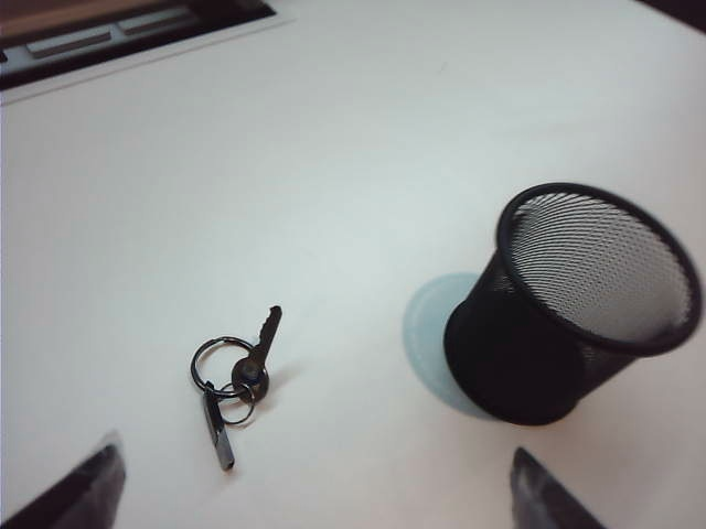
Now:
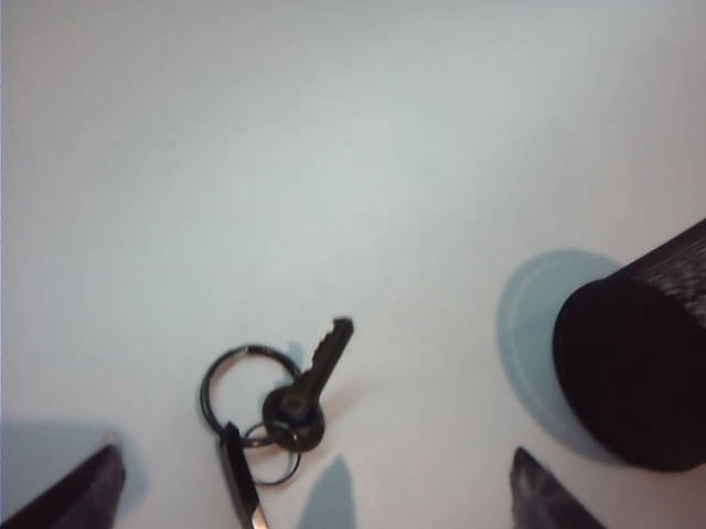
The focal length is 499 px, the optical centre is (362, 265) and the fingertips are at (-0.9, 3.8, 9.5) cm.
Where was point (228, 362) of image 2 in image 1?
[211, 348]
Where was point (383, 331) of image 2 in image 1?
[318, 327]
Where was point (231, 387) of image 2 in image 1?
[212, 364]
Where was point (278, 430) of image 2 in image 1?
[241, 387]
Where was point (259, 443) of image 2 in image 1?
[227, 395]
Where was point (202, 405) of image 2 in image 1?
[191, 371]
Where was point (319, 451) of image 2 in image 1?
[269, 404]
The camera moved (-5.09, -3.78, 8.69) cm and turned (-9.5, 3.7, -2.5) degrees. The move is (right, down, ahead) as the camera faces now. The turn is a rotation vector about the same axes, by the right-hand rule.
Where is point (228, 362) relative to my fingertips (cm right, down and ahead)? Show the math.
In image 1: (211, 348)
Lens distortion: small
Without the rotation = (211, 348) rotated by (9.5, -3.7, 2.5) degrees = (175, 258)
Disparity in y = 258 - 362 = -104 px
Pixels from centre = 258 - 265 = -7 px
Depth = (focal length × move down - pixels from centre × move ahead) / disparity = (499 × (-3.78) - (-7) × 8.69) / (-104) = (-1886.22 - (-60.83)) / (-104) = -1825.39 / (-104) = 17.6 cm
Right of the camera = (x - centre x) × depth / focal length = (228 - 362) × 17.6 / 499 = -4.7 cm
Down from the camera = (y - centre y) × depth / focal length = (362 - 265) × 17.6 / 499 = 3.4 cm
From the fingertips = (right, down, depth) - fingertips = (-4.7, 3.4, 17.6) - (-0.9, 3.8, 9.5) = (-3.8, -0.4, 8.1) cm
Between the fingers? no
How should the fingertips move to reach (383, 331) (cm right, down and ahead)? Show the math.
In image 1: (318, 327)
Lens distortion: small
Without the rotation = (318, 327) rotated by (9.5, -3.7, 2.5) degrees = (285, 241)
Disparity in x = 285 - 383 = -98 px
Pixels from centre = 285 - 362 = -77 px
Depth = (focal length × move right - pixels from centre × move ahead) / disparity = (499 × (-5.09) - (-77) × 8.69) / (-98) = (-2539.91 - (-669.13)) / (-98) = -1870.78 / (-98) = 19.1 cm
Right of the camera = (x - centre x) × depth / focal length = (383 - 362) × 19.1 / 499 = 0.8 cm
Down from the camera = (y - centre y) × depth / focal length = (331 - 265) × 19.1 / 499 = 2.5 cm
From the fingertips = (right, down, depth) - fingertips = (0.8, 2.5, 19.1) - (-0.9, 3.8, 9.5) = (1.7, -1.3, 9.6) cm
Between the fingers? no
